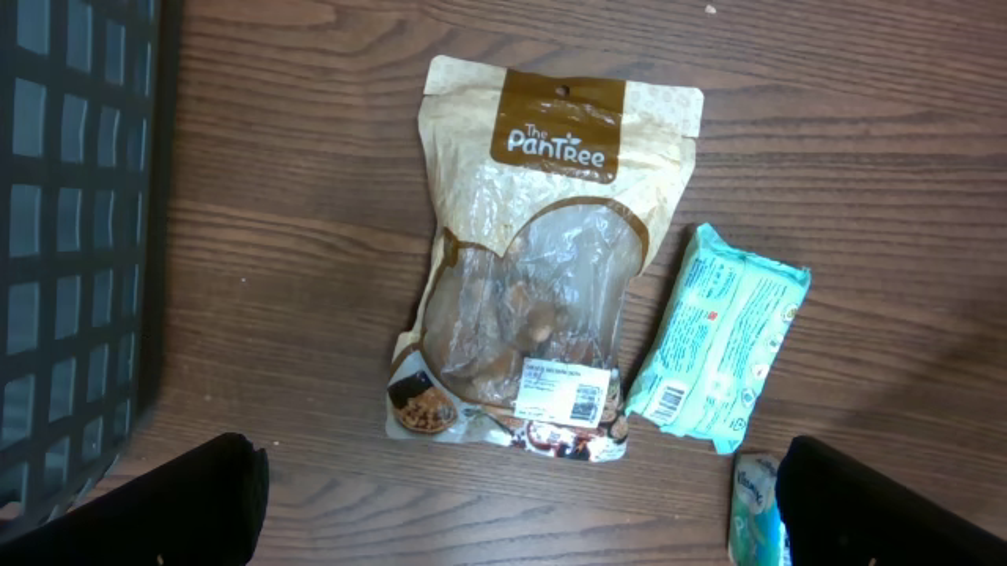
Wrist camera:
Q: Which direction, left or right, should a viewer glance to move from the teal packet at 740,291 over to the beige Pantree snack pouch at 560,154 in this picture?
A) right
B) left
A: B) left
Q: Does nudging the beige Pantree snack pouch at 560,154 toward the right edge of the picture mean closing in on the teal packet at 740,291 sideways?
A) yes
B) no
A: A) yes
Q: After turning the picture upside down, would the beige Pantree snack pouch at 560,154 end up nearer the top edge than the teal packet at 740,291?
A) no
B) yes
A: A) no
